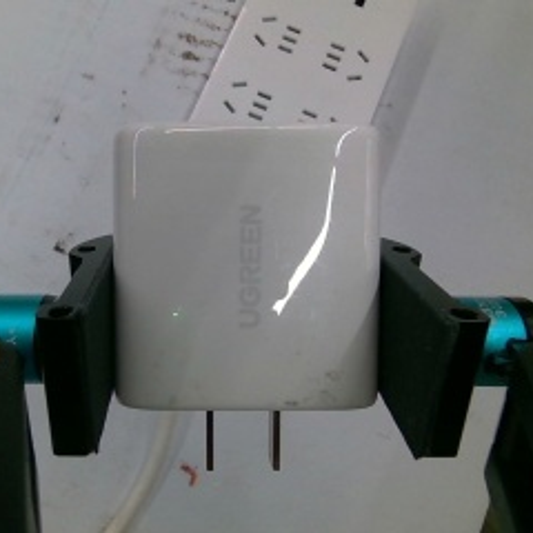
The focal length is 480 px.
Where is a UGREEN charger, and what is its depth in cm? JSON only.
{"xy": [245, 209], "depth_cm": 9.0}
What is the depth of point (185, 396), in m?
0.09
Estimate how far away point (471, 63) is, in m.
0.29
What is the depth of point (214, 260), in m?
0.09
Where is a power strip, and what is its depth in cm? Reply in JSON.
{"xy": [300, 69], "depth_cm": 25.2}
